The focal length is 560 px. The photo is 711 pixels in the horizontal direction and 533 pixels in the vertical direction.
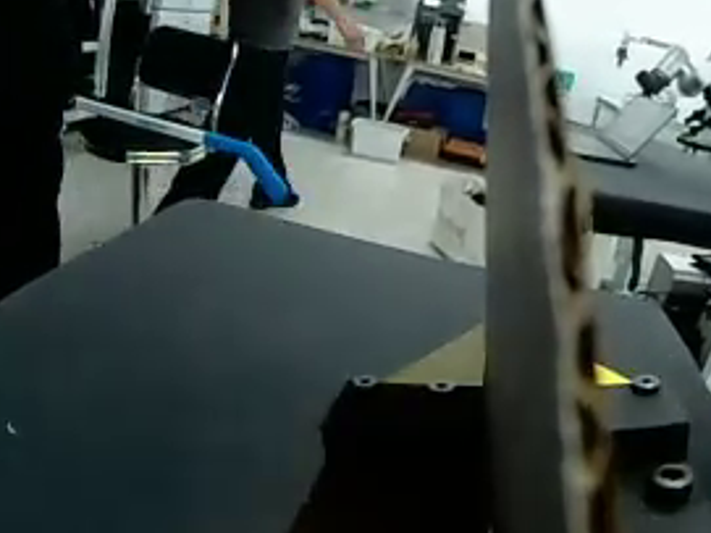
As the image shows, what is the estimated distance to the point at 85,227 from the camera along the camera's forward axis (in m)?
2.37

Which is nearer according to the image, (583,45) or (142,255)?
(142,255)

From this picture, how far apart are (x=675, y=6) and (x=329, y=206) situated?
335.4 centimetres

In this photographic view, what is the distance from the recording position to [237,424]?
404 mm

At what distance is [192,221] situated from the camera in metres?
0.71

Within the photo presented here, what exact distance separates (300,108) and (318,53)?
472mm

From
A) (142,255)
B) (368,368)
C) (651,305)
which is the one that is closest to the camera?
(368,368)

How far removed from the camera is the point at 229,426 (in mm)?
399

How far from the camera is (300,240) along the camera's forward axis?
0.72 meters

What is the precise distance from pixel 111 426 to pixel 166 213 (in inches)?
15.72

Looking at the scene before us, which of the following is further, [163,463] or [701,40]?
[701,40]

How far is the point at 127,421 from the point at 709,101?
149.7 centimetres

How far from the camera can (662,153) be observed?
6.096 feet

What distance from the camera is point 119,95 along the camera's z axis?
3.45m

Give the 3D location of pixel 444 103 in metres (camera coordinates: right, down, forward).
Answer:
(0.700, -1.298, 4.246)

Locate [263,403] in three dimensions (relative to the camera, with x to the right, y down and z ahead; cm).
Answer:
(-7.6, 10.9, 43.0)

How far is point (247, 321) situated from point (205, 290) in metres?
0.07

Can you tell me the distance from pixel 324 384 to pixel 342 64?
4075mm

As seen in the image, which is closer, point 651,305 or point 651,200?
point 651,305

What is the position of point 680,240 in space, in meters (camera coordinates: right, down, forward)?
(0.788, -0.036, 1.194)

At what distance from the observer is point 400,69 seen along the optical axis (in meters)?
4.23

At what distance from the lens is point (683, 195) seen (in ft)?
4.17

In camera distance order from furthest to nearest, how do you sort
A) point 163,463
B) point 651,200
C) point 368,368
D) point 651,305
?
point 651,200 > point 651,305 > point 368,368 > point 163,463
